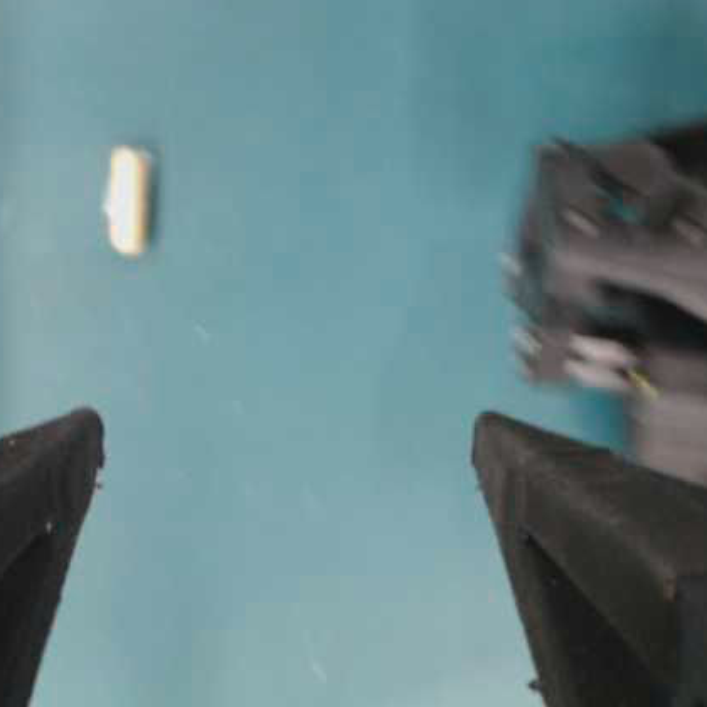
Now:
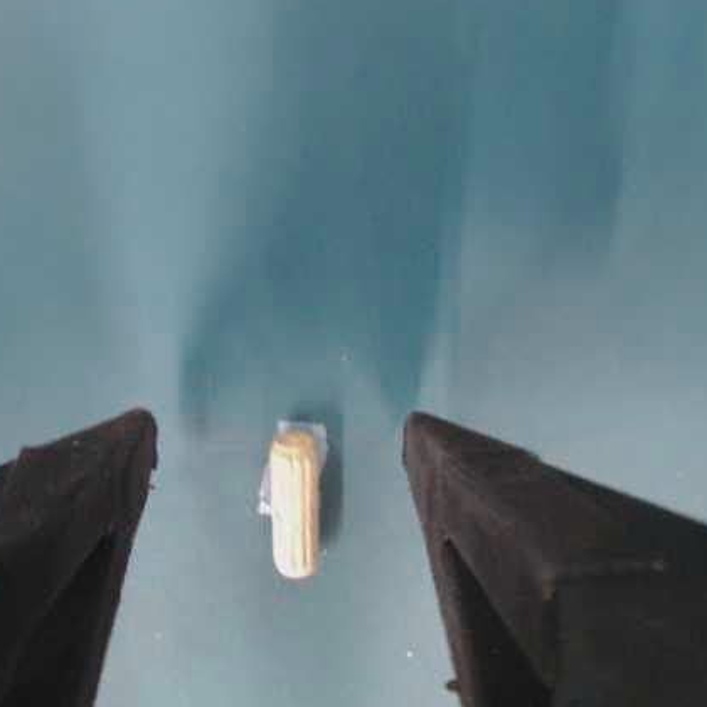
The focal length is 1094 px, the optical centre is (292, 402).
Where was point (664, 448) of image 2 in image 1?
[371, 183]
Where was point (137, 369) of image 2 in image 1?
[37, 104]
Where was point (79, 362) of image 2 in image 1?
[0, 96]
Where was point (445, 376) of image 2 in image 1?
[233, 122]
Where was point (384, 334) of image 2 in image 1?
[197, 90]
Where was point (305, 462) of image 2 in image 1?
[140, 166]
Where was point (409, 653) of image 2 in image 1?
[204, 334]
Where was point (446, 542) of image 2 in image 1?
on the gripper
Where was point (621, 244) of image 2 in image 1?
[342, 41]
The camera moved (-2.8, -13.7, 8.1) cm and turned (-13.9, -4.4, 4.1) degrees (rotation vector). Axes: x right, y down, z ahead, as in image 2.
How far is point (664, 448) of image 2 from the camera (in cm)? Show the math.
Same point in image 1: (371, 183)
Lens distortion: small
With the camera's turn undone = (371, 183) rotated by (13.9, 4.4, -4.1) degrees = (439, -125)
Parallax in y = -125 − 448 = -573 px
Pixels from centre = -125 − 402 = -527 px
Depth = (focal length × move down − pixels from centre × move ahead) ÷ parallax = (1094 × (-13.7) − (-527) × 8.1) ÷ (-573) = (-14987.8 − (-4268.7)) ÷ (-573) = -10719.1 ÷ (-573) = 18.7 cm
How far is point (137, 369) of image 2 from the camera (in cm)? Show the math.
Same point in image 1: (37, 104)
Lens distortion: small
With the camera's turn undone = (37, 104) rotated by (13.9, 4.4, -4.1) degrees = (71, -181)
Parallax in y = -181 − 369 = -550 px
Pixels from centre = -181 − 402 = -583 px
Depth = (focal length × move down − pixels from centre × move ahead) ÷ parallax = (1094 × (-13.7) − (-583) × 8.1) ÷ (-550) = (-14987.8 − (-4722.3)) ÷ (-550) = -10265.5 ÷ (-550) = 18.7 cm
